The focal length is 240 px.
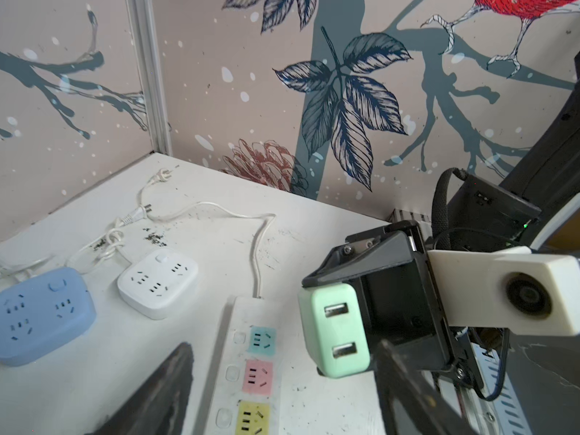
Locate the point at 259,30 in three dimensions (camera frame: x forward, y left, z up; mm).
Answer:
(517, 67, 378)

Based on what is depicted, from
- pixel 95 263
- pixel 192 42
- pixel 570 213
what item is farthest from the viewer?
pixel 192 42

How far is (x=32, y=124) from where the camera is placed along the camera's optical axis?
17.28 inches

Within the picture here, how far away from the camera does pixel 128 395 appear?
0.289m

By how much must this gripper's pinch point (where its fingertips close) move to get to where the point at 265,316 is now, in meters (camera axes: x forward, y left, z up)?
(0.266, 0.032, -0.087)

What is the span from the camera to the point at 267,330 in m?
0.345

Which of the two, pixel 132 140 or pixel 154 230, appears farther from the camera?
pixel 132 140

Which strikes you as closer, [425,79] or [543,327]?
[543,327]

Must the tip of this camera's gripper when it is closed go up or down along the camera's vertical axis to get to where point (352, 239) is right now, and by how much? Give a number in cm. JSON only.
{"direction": "up", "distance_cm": 3.1}

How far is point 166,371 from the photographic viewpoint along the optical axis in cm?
7.7

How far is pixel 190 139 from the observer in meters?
0.732

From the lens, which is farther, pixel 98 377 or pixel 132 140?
pixel 132 140

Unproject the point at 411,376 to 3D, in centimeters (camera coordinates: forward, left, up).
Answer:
(7.5, -3.6, -4.4)

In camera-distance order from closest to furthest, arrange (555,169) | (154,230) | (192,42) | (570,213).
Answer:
(555,169) → (570,213) → (154,230) → (192,42)

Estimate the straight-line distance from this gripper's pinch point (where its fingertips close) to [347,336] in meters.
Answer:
0.045

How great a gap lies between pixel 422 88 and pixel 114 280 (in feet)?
2.208

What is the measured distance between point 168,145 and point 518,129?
899 millimetres

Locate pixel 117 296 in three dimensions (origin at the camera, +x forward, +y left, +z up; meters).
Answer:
(0.374, 0.269, -0.115)

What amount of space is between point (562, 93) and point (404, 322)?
23.45 inches

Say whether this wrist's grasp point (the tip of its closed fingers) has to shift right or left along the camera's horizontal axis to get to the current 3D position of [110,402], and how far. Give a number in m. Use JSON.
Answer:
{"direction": "left", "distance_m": 0.206}

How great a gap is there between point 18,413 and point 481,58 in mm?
838

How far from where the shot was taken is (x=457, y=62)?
0.475 metres

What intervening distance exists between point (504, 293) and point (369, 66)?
0.499 meters

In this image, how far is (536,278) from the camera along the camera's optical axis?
12.3cm

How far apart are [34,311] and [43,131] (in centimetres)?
34.8

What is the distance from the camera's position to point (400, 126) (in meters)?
0.565

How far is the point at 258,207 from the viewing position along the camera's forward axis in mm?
598
